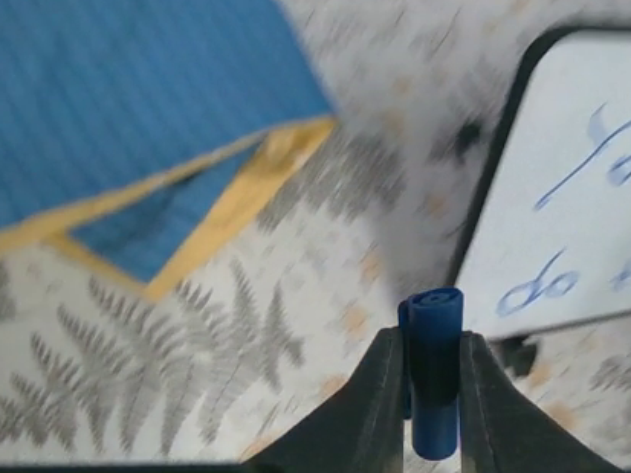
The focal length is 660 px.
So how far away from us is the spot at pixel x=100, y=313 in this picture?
about 36.3cm
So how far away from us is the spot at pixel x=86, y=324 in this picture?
about 36.0cm
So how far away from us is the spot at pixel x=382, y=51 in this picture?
about 43.6cm
